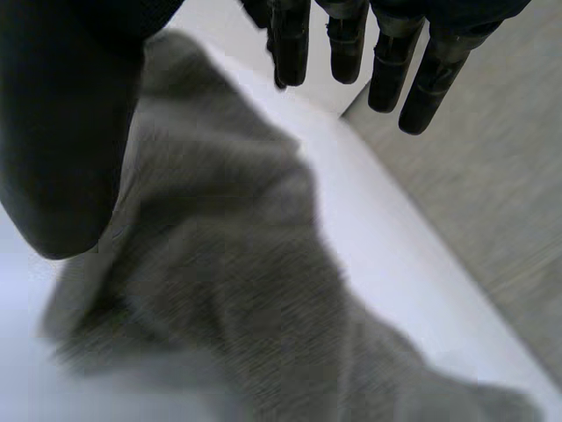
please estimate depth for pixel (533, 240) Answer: Roughly 55.5 centimeters
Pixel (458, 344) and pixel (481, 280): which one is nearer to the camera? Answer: Pixel (458, 344)
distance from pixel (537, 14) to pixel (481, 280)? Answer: Roughly 49.5 centimeters
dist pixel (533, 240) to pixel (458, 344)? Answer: Roughly 25.3 centimeters
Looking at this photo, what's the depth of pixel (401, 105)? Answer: Roughly 81.4 centimeters
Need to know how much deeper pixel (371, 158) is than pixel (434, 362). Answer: Roughly 44.5 centimeters
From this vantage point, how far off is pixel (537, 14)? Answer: Roughly 62.6 centimeters
